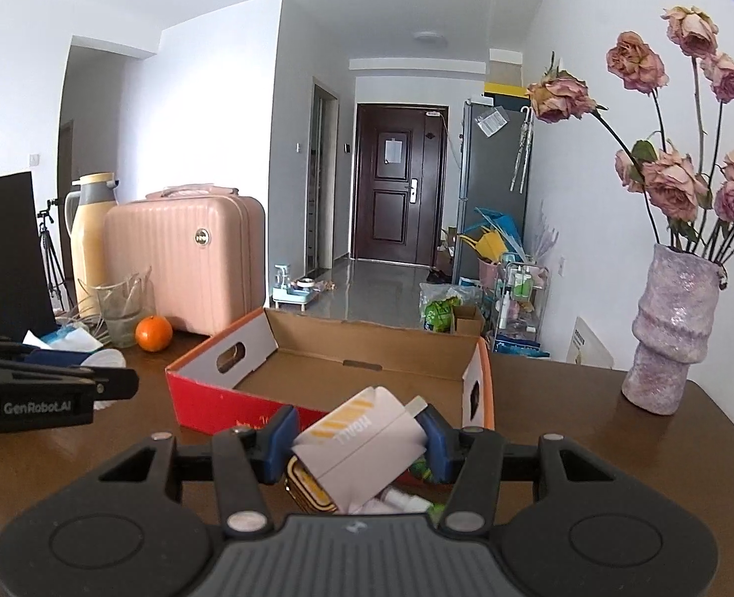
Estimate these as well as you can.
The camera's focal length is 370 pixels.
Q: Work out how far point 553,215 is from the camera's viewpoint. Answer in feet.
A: About 6 ft
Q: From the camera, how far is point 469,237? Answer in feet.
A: About 9 ft
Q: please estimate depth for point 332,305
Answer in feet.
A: About 11 ft
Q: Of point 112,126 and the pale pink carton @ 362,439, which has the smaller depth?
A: The pale pink carton @ 362,439
